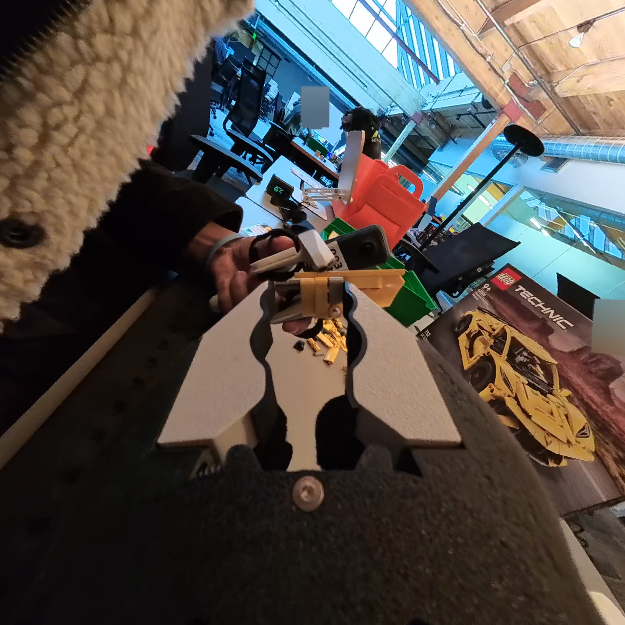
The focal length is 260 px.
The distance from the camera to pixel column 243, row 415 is 68 mm.
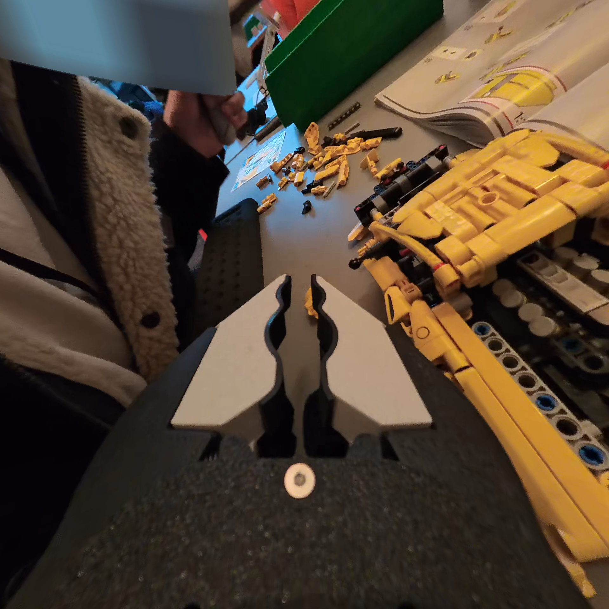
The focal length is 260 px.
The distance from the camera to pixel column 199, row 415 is 66 mm.
